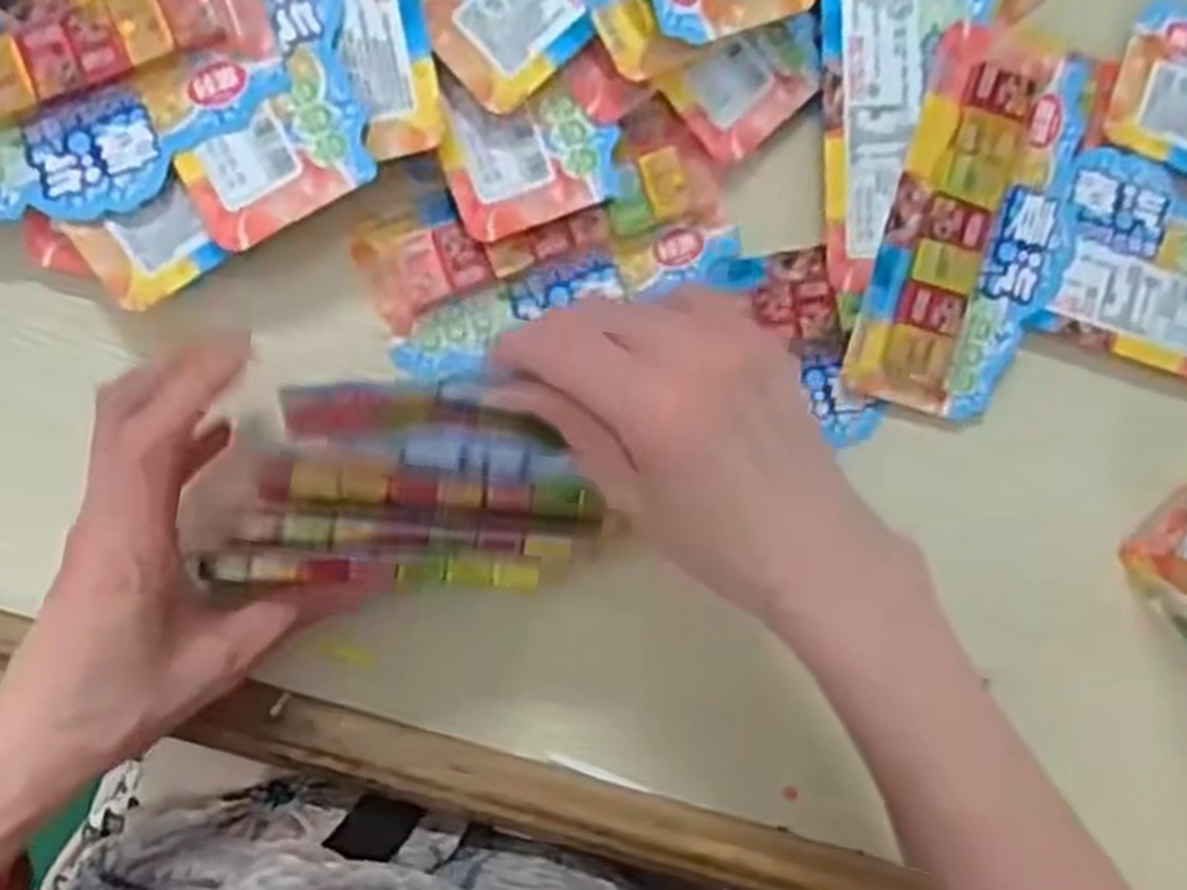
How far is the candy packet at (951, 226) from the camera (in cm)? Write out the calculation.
Opposite edges: (1031, 42), (914, 414)
Physical size: about 15.6 cm
Size in the image = sqrt((1031 - 914)^2 + (414 - 42)^2) = 390 px
Focal length: about 1090 px
Depth = focal length * physical size / size in the image = 1090 * 15.6 / 390 = 43.6 cm
